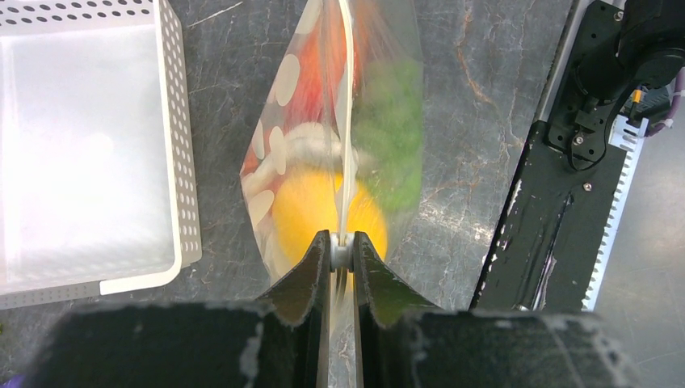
Give me the range from the camera to the spot at pixel (31, 136). Tell me briefly.
Answer:
14.2 inches from the camera.
Give me the range from the camera to the spot at pixel (67, 73). Tell me briefly.
Answer:
14.7 inches from the camera.
Give me the range from the camera to the spot at pixel (645, 18). Tell me briefly.
Answer:
11.8 inches from the camera.
Give me the range from the camera to the spot at pixel (112, 56). Tell me briefly.
Answer:
14.9 inches from the camera.
Give me the range from the camera to the spot at pixel (9, 215). Tell me briefly.
Answer:
13.7 inches from the camera.
